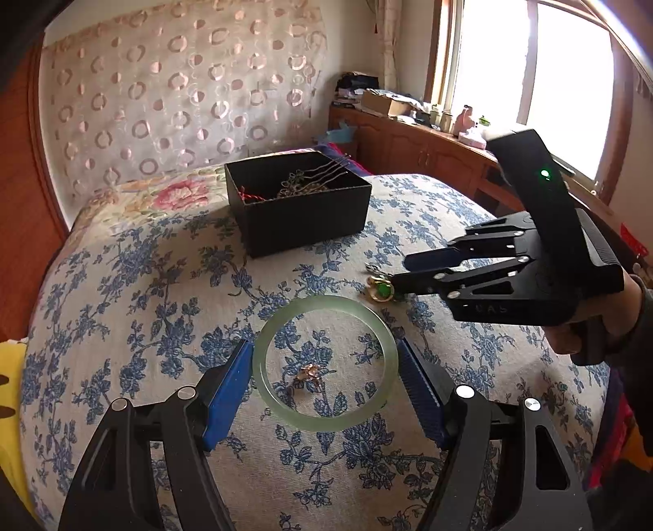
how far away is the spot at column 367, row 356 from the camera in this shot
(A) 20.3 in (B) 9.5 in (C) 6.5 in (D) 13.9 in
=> (C)
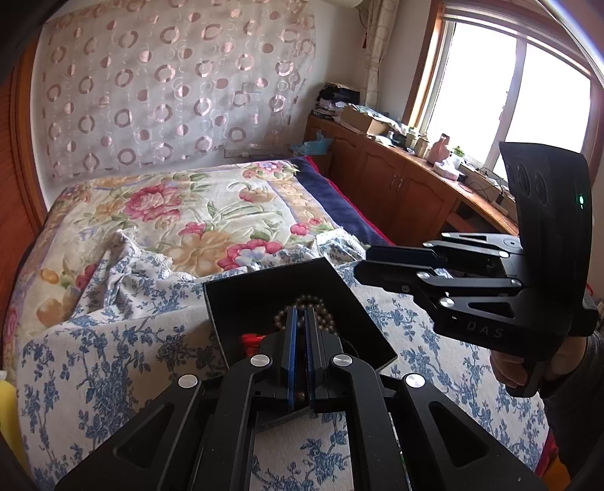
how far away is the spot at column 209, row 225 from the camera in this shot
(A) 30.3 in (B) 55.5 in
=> (A)
